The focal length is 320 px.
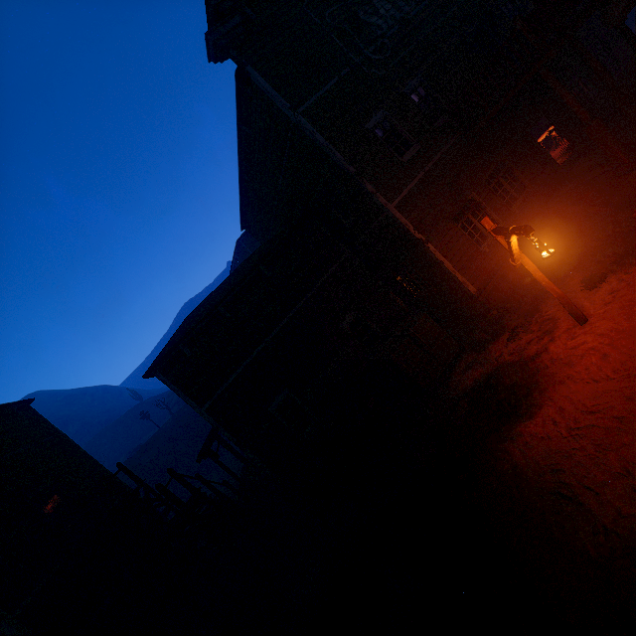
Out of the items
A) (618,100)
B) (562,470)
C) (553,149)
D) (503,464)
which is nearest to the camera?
(562,470)

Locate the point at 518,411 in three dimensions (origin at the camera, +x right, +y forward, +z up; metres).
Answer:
(4.38, 6.96, -2.05)

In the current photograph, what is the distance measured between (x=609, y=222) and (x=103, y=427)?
7904cm

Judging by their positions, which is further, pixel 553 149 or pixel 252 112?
pixel 553 149

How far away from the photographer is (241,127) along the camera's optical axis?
11688mm

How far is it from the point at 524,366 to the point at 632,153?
23.8 feet

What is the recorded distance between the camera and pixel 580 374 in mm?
6391

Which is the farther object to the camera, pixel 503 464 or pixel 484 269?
pixel 484 269

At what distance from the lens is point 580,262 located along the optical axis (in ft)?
29.7

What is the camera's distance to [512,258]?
6980 millimetres

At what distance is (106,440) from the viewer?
56.3 metres

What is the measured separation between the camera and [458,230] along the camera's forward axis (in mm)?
10375

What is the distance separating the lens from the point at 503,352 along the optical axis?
8852mm

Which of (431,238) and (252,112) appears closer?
(431,238)

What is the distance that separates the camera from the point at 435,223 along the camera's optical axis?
1020 cm

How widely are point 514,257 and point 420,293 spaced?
5454 mm

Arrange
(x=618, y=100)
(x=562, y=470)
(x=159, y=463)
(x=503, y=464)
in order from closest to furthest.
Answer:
(x=562, y=470), (x=503, y=464), (x=618, y=100), (x=159, y=463)

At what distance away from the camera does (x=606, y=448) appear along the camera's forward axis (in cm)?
503

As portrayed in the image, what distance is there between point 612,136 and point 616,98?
5.10 feet

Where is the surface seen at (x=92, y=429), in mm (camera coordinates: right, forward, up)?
(-45388, 64125, -22544)

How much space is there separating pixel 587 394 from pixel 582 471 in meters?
1.60

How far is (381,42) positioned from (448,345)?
1037 cm

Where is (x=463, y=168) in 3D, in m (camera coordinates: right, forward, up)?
(4.91, 10.73, 5.05)
